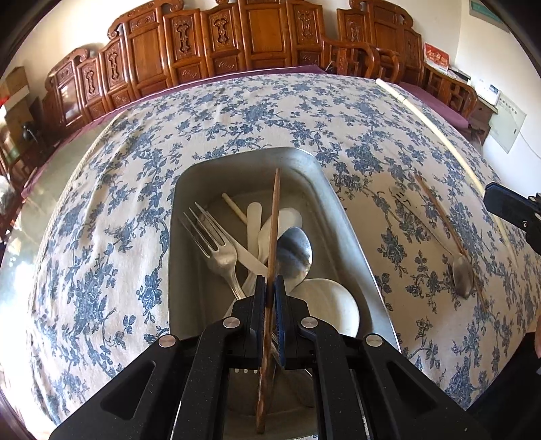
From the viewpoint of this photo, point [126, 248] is 19.0 centimetres away.
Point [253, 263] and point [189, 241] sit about 5.5 centimetres from each other.
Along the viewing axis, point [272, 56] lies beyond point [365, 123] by 57.1 centimetres.
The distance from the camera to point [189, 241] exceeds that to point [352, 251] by 2.6 centimetres.
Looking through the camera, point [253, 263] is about 15.2 centimetres away.
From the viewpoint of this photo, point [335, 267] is 16.8 centimetres away.
